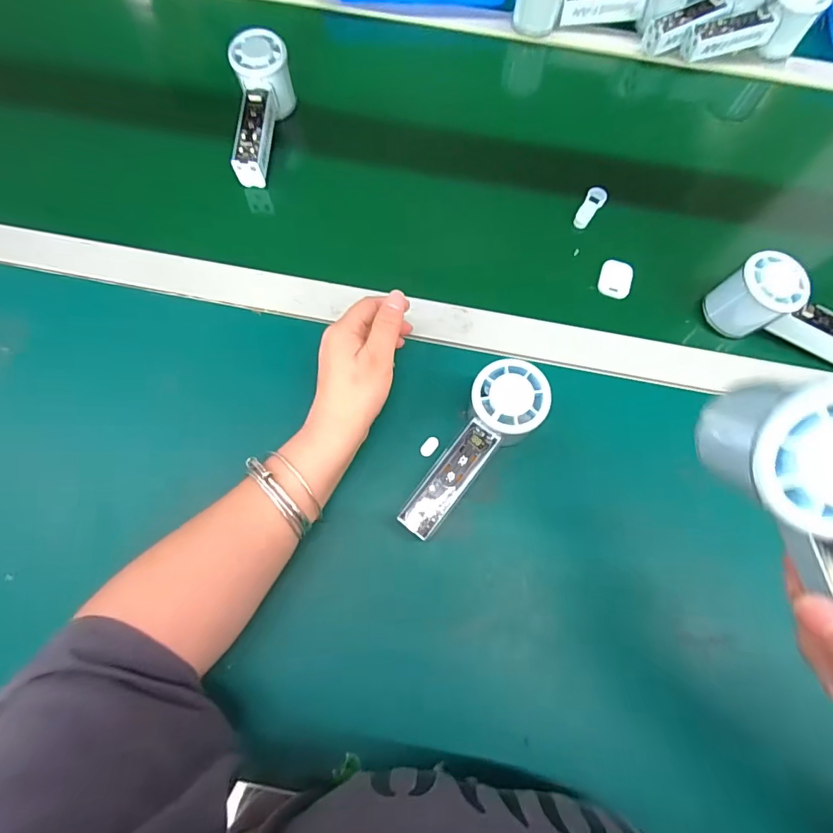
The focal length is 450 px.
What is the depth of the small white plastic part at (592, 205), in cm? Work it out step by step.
Opposite edges: (601, 187), (578, 230)
Actual size ≈ 5.1 cm
Apparent size = √((601 − 578)² + (230 − 187)²) = 49 px
Distance from the camera = focal length × actual size / apparent size = 450 × 5.1 / 49 = 46.8 cm
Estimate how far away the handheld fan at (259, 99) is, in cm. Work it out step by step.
Opposite edges: (260, 27), (265, 188)
Actual size ≈ 17.1 cm
Apparent size = √((265 − 260)² + (188 − 27)²) = 161 px
Distance from the camera = focal length × actual size / apparent size = 450 × 17.1 / 161 = 47.8 cm
